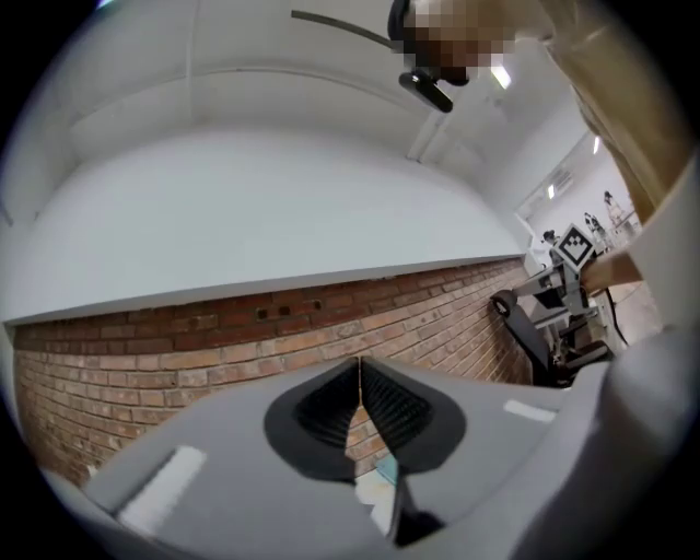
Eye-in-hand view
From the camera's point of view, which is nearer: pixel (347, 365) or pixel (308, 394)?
Pixel (308, 394)
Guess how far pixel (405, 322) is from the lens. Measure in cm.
66.8 centimeters
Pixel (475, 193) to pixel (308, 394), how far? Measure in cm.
306.3 centimeters
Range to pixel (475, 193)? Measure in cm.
200.3 centimeters
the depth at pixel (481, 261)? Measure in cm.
107.5 centimeters
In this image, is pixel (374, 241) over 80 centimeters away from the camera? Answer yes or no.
No
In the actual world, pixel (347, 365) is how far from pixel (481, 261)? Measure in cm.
142.1 centimeters
